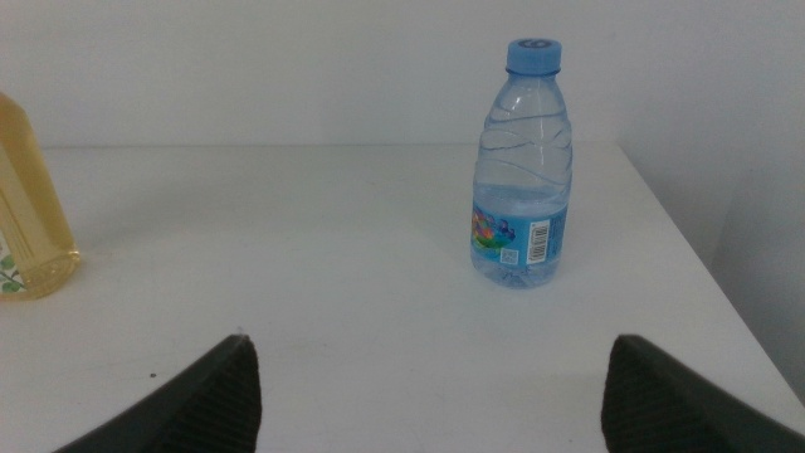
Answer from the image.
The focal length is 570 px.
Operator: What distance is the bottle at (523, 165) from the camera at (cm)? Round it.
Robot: 35 cm
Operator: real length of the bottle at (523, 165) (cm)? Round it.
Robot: 16 cm
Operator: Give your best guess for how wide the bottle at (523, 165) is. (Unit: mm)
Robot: 59 mm
